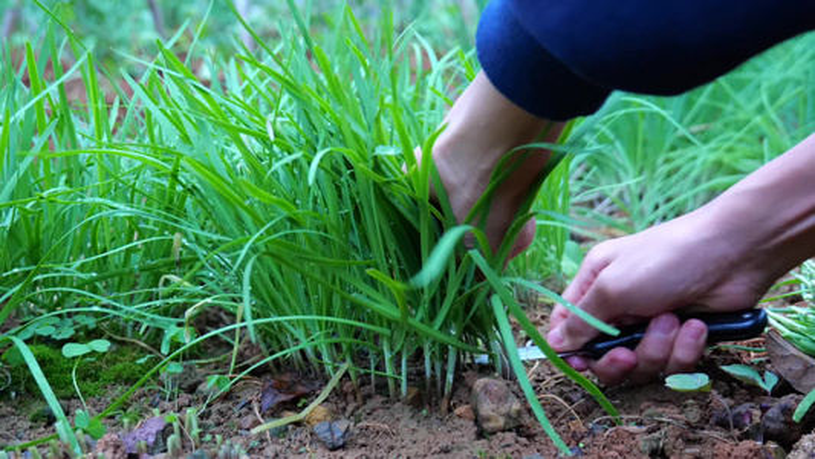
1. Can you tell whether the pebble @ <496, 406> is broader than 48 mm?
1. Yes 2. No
2
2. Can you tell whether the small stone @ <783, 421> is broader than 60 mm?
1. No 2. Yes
1
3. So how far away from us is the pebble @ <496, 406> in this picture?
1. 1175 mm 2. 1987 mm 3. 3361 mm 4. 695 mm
4
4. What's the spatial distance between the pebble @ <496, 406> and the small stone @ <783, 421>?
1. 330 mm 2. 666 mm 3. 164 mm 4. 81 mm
3
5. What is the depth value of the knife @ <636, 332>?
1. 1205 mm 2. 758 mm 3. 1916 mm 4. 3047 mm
2
